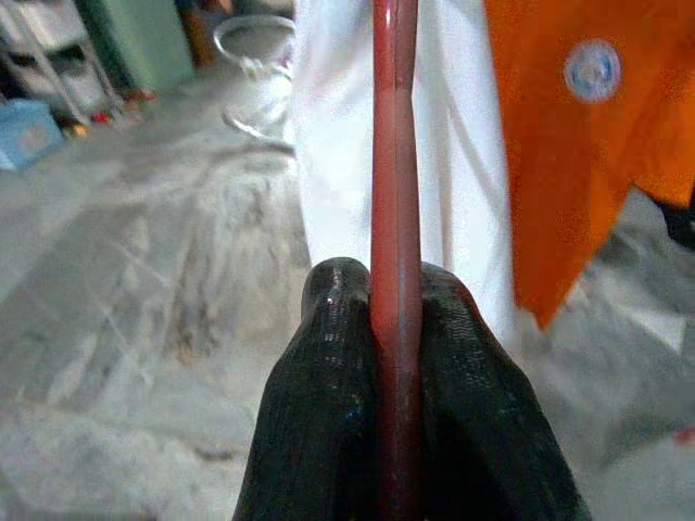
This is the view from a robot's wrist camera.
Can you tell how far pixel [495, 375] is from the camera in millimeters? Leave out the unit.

60

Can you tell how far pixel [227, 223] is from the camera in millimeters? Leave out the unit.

1356

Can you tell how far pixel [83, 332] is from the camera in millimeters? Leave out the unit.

1080

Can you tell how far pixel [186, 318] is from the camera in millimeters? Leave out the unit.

1084

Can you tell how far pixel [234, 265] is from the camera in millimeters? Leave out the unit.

1210

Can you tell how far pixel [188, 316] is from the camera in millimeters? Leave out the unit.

1089

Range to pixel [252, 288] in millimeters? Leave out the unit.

1141

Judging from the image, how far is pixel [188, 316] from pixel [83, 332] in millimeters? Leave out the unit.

260

